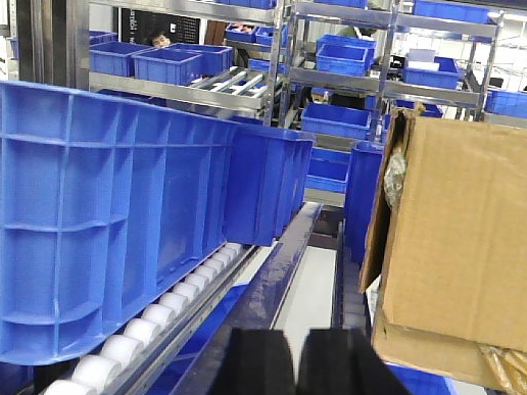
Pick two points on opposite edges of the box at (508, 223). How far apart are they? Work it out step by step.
Actual size ≈ 19.0 cm
Endpoints: (496, 388), (516, 129)
Apparent size = √((516 − 496)² + (388 − 129)²) = 260 px
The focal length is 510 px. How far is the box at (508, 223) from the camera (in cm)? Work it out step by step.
Depth = focal length × actual size / apparent size = 510 × 19.0 / 260 = 37.3 cm
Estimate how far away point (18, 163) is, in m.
0.286
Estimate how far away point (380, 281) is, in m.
0.404
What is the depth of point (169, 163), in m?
0.435
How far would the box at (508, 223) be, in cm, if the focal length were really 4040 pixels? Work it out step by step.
Depth = focal length × actual size / apparent size = 4040 × 19.0 / 260 = 295.2 cm
